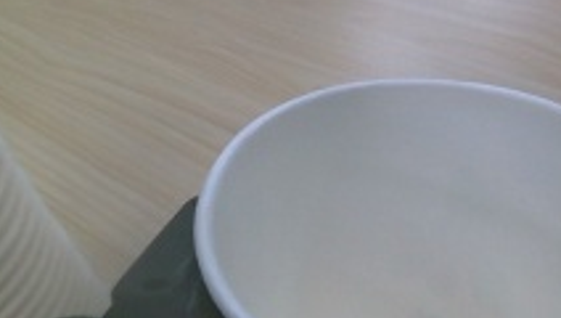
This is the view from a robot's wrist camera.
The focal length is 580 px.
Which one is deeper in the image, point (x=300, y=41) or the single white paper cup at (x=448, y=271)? I'd go with point (x=300, y=41).
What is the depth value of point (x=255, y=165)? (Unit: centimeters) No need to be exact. Looks like 9 cm.
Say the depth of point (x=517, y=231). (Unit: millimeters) Estimated at 93 mm.
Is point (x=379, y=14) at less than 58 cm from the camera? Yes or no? Yes.
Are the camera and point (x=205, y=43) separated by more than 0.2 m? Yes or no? Yes.
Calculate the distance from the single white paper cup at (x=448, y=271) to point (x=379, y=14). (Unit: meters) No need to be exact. That's roughly 0.28 m.
